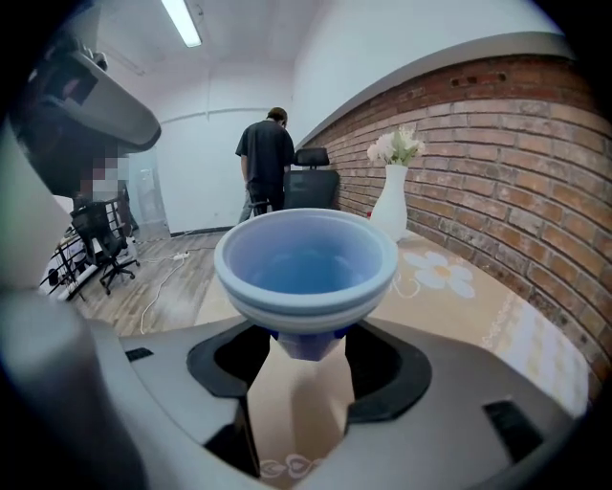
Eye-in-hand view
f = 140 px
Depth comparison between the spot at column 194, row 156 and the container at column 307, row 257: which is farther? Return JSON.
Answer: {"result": "spot at column 194, row 156"}
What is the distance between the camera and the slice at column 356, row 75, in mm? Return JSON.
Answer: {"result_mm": null}
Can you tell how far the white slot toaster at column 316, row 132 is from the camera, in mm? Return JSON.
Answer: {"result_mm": null}
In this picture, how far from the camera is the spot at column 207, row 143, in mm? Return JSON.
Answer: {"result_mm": 1821}
